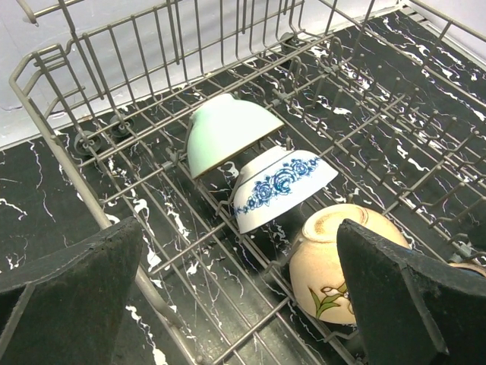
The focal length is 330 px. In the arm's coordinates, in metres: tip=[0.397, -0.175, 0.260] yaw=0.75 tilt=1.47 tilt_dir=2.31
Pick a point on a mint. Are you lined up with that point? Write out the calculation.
Mint: at (223, 131)
Where the gripper would land if it went straight down: (226, 329)
Offset right in the picture ≈ -0.011 m
Offset up in the picture ≈ 0.157 m
Picture right, in the arm's axes = (cos(yaw), sin(yaw)) = (cos(0.75), sin(0.75)) = (0.732, 0.682)
Picture up, in the arm's axes = (-sin(yaw), cos(yaw)) = (-0.682, 0.732)
Move = offset right * picture right + offset up * picture up = -0.011 * (0.732, 0.682) + 0.157 * (-0.682, 0.732) = (-0.115, 0.107) m
Goal = tip + move = (0.397, -0.175) + (-0.115, 0.107) = (0.282, -0.068) m
Distance to move = sqrt((-0.115)^2 + 0.107^2) = 0.157 m
Lined up (within 0.02 m)? 0.157 >= 0.02, so no
